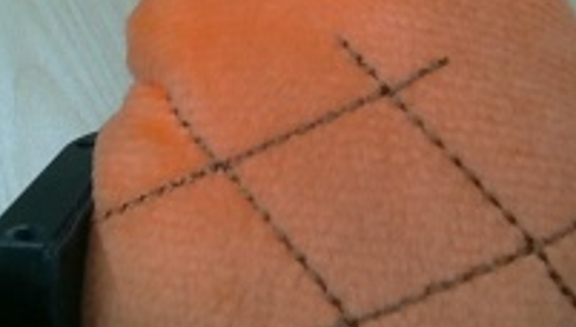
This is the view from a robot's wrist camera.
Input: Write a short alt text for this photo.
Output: Close-up of a soft orange object with crossing dark stitched lines, next to a black gripper part.
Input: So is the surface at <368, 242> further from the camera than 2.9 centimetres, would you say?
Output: yep
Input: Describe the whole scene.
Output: A soft, fuzzy orange object fills most of the view, marked with dark dashed lines that look like stitching. A black part, probably of the gripper, shows at the left edge. Behind them at the upper left is a pale surface with a faint wood-like grain.
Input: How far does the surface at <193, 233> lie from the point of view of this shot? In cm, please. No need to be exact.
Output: 7
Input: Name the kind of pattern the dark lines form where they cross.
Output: A tilted grid of four-sided shapes
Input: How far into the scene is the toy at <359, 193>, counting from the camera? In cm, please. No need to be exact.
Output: 7
